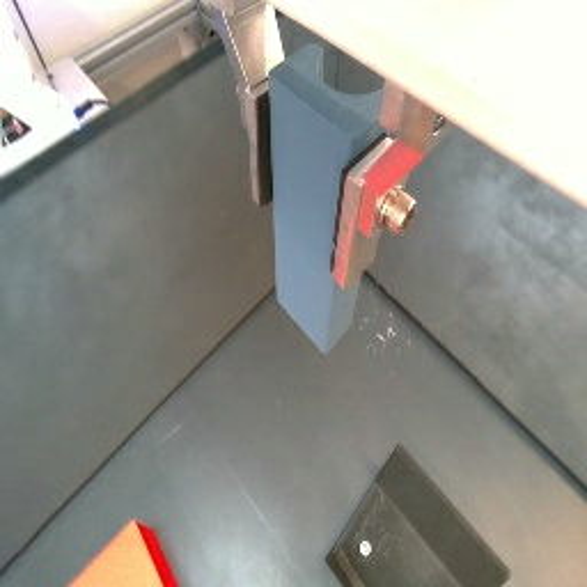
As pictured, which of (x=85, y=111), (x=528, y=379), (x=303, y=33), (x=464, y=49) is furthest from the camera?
(x=85, y=111)

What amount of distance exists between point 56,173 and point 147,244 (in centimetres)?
9.4

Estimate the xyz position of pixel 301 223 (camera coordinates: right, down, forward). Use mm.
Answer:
(6, -23, 153)

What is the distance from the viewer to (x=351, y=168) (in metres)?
0.113

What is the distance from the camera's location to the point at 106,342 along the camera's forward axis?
1.200 ft

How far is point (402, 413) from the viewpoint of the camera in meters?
0.402

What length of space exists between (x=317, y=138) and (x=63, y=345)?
0.327 metres

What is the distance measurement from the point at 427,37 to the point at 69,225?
1.178 feet

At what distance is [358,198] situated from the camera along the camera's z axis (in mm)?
111

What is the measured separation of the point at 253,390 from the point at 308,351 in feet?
0.244

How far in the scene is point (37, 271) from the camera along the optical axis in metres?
0.331

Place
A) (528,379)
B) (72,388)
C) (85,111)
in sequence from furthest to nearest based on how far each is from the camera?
(85,111), (528,379), (72,388)

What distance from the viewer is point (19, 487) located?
33.7cm

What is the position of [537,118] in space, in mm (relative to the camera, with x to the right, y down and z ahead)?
(43, -23, 60)

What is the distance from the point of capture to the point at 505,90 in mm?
64

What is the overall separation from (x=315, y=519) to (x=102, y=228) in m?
0.305

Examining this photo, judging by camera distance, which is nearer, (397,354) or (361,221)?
(361,221)

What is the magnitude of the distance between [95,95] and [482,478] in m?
0.713

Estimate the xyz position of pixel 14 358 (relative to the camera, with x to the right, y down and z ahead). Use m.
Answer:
(-0.250, 0.043, 0.327)

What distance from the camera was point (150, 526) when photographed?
0.356 m

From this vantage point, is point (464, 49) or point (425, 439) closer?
point (464, 49)

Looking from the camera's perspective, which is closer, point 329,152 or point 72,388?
point 329,152

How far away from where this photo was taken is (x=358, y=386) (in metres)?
0.416
